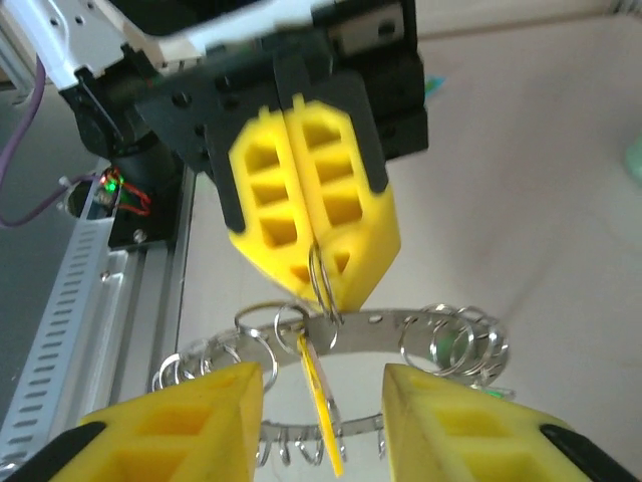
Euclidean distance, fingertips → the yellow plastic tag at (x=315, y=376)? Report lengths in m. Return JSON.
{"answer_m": 0.022}
